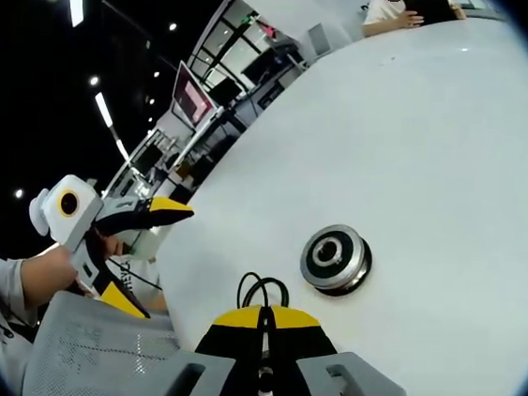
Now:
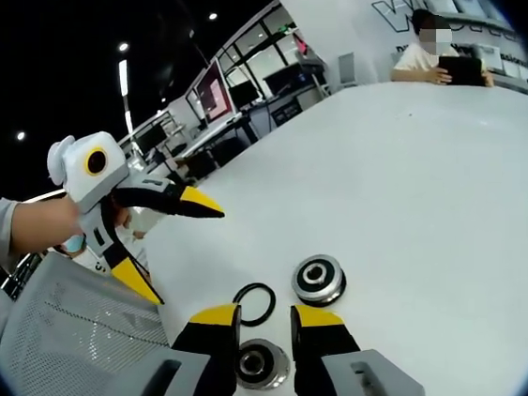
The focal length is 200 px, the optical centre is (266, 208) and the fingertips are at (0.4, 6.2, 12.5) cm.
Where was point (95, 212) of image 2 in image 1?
[81, 249]
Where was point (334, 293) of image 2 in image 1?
[359, 272]
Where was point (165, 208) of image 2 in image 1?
[142, 224]
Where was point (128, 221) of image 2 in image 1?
[119, 249]
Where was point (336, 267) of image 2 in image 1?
[353, 237]
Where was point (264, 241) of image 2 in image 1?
[267, 228]
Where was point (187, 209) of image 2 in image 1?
[158, 219]
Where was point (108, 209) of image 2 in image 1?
[94, 243]
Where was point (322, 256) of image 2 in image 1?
[332, 228]
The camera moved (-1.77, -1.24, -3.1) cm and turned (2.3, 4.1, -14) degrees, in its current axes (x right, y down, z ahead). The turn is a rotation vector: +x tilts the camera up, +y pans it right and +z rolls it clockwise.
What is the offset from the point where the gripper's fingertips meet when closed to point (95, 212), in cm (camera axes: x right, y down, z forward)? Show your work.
Same point in image 1: (81, 249)
Lens distortion: too large to triangulate
Estimated depth ≈ 14.5 cm
Right of the camera ≈ -17.1 cm
Down from the camera ≈ 0.4 cm
Offset = (right, down, depth) − fingertips = (-17.1, 0.4, 14.5) − (0.4, 6.2, 12.5) = (-17.5, -5.8, 2.0) cm
If I closed now, would that point be between the fingertips? no
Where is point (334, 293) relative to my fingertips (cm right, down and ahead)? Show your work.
Same point in image 1: (359, 272)
Lens distortion: too large to triangulate
Estimated depth ≈ 13.6 cm
Right of the camera ≈ 5.2 cm
Down from the camera ≈ 6.5 cm
Offset = (right, down, depth) − fingertips = (5.2, 6.5, 13.6) − (0.4, 6.2, 12.5) = (4.8, 0.3, 1.1) cm
If I closed now, would that point be between the fingertips? maybe
